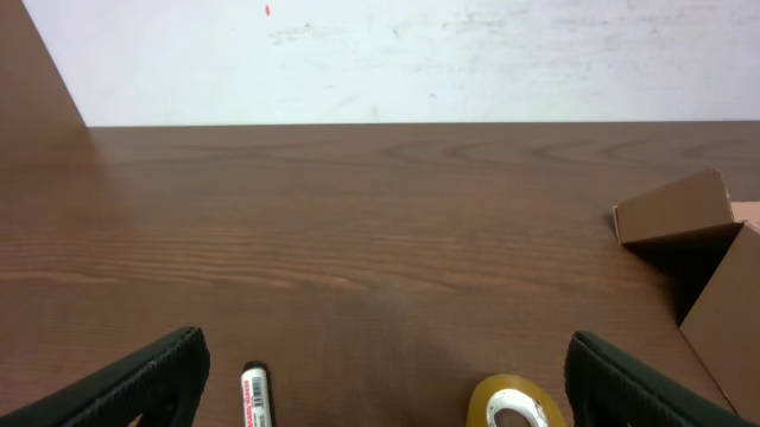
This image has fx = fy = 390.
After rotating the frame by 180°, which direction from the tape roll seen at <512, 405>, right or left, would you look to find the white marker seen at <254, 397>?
right
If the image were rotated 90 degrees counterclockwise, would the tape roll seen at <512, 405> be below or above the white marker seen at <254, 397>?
above
